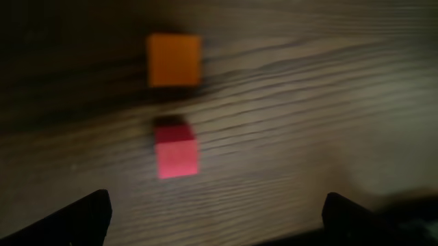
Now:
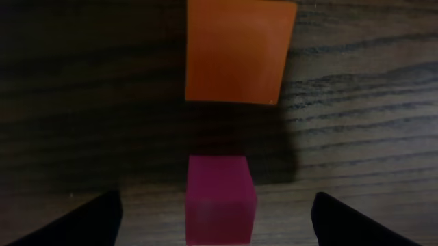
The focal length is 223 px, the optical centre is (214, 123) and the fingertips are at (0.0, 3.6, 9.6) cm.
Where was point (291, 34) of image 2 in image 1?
[198, 52]
